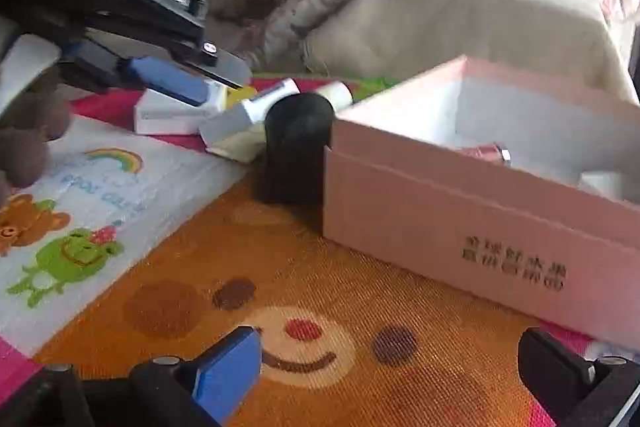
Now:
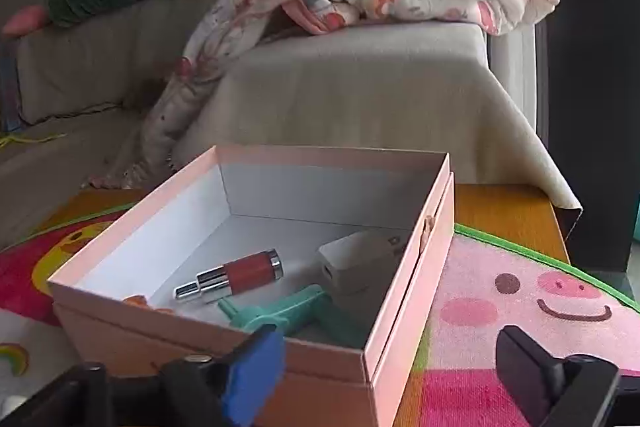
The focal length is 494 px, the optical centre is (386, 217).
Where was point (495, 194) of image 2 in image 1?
hidden
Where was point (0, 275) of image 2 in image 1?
[112, 101]
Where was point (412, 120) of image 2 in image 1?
[535, 60]
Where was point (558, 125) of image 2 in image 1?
hidden
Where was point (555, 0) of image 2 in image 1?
out of view
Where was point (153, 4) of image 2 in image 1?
out of view
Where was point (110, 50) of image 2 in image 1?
out of view
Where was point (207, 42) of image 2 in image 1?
out of view
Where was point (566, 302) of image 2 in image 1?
out of view
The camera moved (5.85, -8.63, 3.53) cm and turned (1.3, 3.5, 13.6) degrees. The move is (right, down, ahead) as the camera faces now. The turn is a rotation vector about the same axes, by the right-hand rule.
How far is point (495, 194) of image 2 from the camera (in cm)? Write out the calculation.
Same point in image 1: hidden, so can't triangulate
Depth ≈ 44.4 cm
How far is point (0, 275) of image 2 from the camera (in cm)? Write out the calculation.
Same point in image 1: (112, 101)
Lens distortion: too large to triangulate
Depth ≈ 35.2 cm
